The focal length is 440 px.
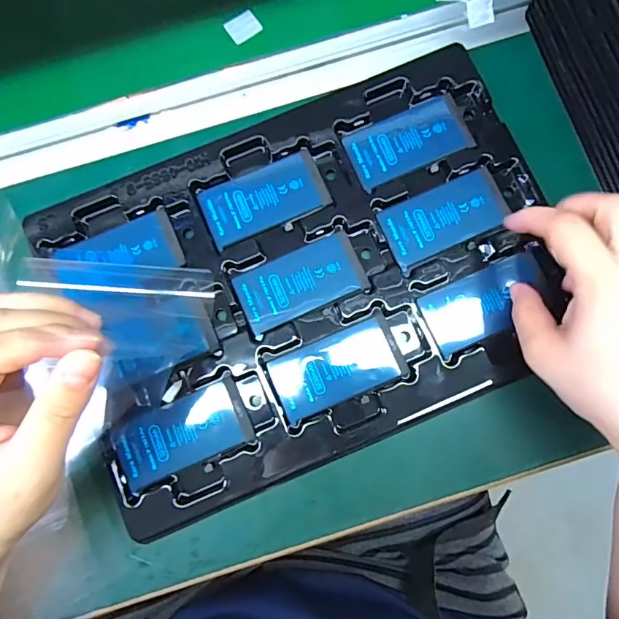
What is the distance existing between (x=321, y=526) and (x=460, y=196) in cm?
24.1

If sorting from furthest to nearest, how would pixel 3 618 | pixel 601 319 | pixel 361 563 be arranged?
pixel 361 563, pixel 3 618, pixel 601 319

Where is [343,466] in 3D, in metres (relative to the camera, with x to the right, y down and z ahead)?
(0.023, 0.106, 0.302)

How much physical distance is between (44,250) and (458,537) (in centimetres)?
39.9

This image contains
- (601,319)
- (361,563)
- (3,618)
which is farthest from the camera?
(361,563)

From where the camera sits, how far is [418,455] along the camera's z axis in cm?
30.3

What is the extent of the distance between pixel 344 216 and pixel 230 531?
220 mm

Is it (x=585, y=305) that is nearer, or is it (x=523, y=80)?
(x=585, y=305)

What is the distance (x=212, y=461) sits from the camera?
0.939ft

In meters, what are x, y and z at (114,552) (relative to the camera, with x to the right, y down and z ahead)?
(-0.125, 0.156, 0.285)

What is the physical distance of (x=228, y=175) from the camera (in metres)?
0.311

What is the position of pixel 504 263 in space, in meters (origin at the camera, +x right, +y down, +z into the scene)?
(0.132, -0.031, 0.302)

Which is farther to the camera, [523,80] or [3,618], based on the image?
[523,80]

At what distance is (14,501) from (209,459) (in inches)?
4.63

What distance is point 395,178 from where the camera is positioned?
1.015 ft

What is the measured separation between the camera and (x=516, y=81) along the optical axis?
33.9 centimetres

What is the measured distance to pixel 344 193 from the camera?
30.6 centimetres

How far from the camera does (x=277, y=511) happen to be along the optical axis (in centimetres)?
28.9

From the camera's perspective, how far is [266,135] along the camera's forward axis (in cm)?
30.7

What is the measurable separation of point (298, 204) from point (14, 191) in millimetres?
202

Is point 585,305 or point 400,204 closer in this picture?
point 585,305

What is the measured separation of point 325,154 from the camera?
0.314 meters

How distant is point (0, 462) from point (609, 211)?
316 millimetres
